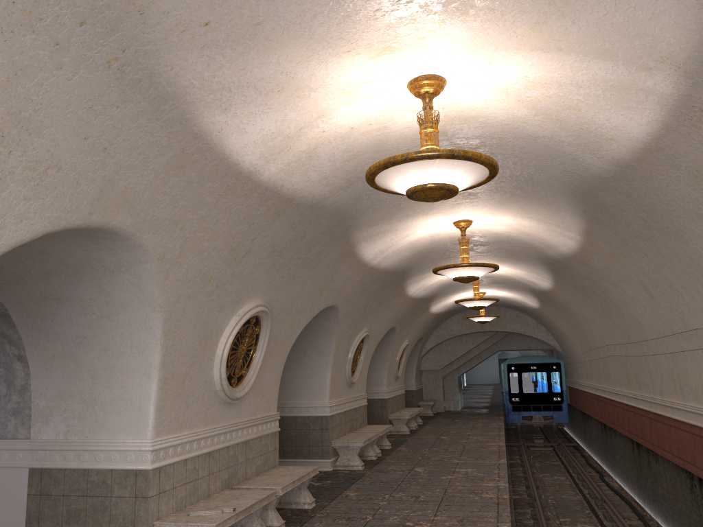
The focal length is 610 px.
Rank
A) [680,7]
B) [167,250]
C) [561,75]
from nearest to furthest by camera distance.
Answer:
[680,7], [561,75], [167,250]

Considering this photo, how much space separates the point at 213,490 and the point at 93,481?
1.43 meters

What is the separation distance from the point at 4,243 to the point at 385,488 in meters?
7.21

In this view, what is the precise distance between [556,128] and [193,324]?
385 centimetres

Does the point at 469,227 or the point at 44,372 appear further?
the point at 469,227

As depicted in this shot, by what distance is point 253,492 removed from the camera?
6.71m

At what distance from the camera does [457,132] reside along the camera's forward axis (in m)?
5.78

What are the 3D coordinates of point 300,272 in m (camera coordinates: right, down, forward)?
(-0.66, 0.11, 7.87)

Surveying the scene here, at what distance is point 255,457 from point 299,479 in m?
0.66

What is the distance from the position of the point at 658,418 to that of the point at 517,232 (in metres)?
3.83

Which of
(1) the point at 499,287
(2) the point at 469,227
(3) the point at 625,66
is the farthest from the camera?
(1) the point at 499,287

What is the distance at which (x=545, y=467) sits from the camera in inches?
692

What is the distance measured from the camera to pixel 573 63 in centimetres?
416

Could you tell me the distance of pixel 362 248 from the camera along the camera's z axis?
895 centimetres

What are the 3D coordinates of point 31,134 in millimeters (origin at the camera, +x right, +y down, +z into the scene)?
(-1732, -698, 3299)

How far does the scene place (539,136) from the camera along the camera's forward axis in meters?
5.59

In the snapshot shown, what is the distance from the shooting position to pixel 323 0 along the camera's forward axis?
3576 mm

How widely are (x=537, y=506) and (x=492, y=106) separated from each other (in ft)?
29.1

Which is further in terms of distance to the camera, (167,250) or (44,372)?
(44,372)

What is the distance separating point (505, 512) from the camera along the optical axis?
762cm

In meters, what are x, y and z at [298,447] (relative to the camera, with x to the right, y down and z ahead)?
(-0.97, 3.41, 11.29)

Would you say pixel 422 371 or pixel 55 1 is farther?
pixel 422 371

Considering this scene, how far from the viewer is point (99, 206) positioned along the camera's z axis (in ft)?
13.4
